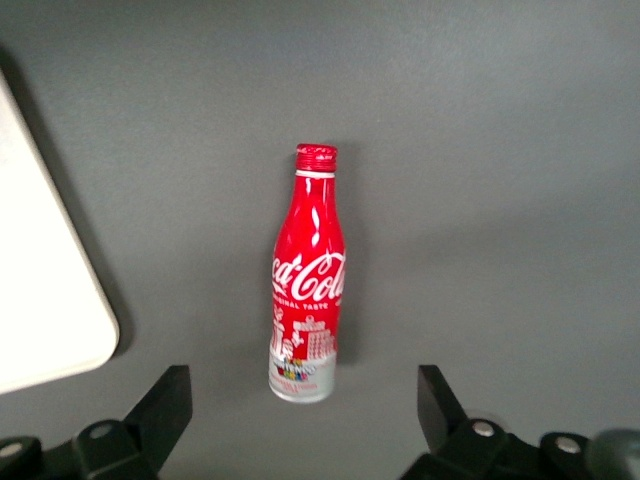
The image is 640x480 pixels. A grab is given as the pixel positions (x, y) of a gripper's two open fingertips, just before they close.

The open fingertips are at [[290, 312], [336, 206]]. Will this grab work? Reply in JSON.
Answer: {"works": false, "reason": "too_narrow"}

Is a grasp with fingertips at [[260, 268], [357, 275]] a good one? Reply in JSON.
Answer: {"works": true}

